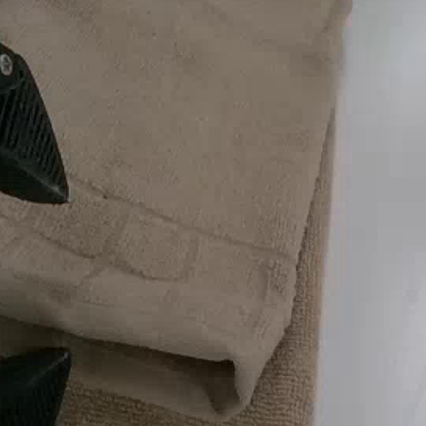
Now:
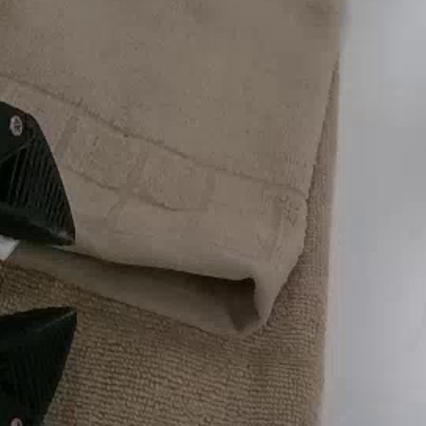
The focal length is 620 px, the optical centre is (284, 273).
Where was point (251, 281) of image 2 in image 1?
[230, 362]
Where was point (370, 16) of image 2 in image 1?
[368, 63]
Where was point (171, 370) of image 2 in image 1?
out of view
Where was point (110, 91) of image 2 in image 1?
[91, 149]
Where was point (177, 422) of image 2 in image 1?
out of view
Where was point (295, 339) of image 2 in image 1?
[280, 419]
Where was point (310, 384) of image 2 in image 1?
out of view
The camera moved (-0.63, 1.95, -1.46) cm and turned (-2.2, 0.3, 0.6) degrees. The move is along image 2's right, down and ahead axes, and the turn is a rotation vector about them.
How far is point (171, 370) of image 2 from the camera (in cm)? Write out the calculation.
Same point in image 1: out of view, so can't triangulate
Depth: about 21.8 cm
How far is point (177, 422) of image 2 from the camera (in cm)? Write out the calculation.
Same point in image 1: out of view, so can't triangulate
Depth: about 21.0 cm
